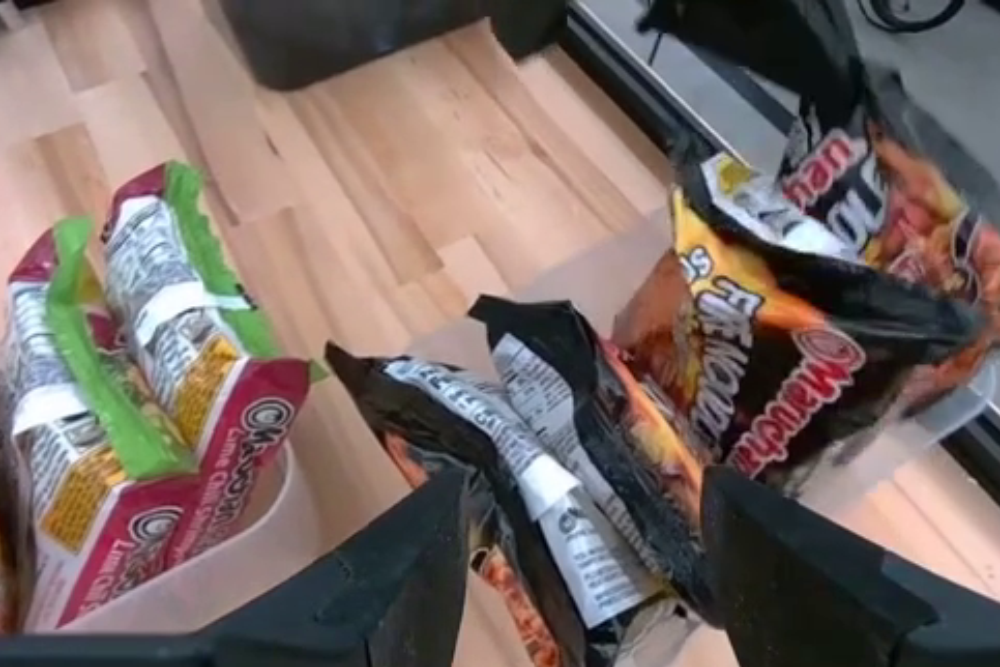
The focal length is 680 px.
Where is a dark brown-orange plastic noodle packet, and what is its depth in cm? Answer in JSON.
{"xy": [555, 560], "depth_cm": 16.7}
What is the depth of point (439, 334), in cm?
34.1
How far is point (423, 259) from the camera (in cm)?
36.4
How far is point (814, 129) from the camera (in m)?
0.23
